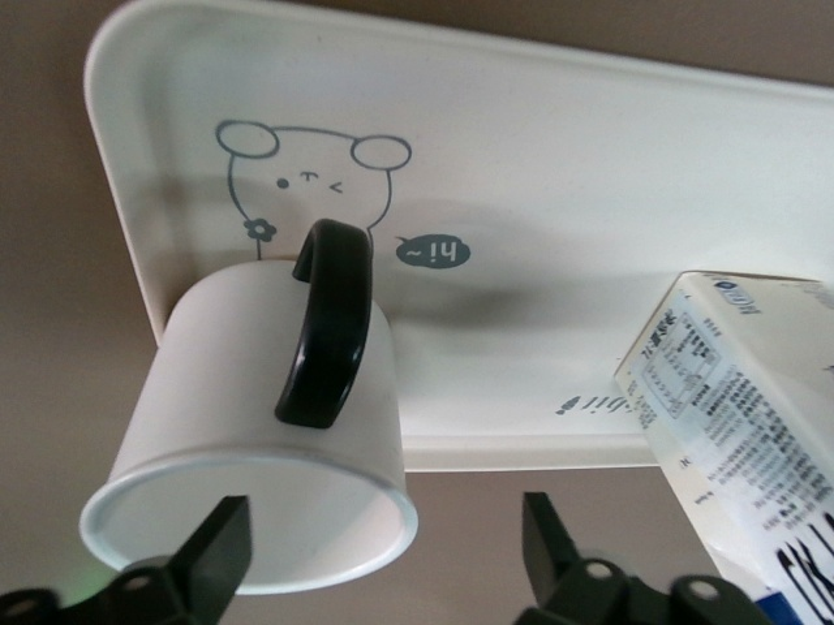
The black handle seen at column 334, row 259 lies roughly 8.5 centimeters from the fingertips.
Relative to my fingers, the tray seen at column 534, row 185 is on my right.
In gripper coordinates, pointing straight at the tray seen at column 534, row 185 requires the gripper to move up.
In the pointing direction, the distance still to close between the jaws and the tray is 2.0 centimeters.
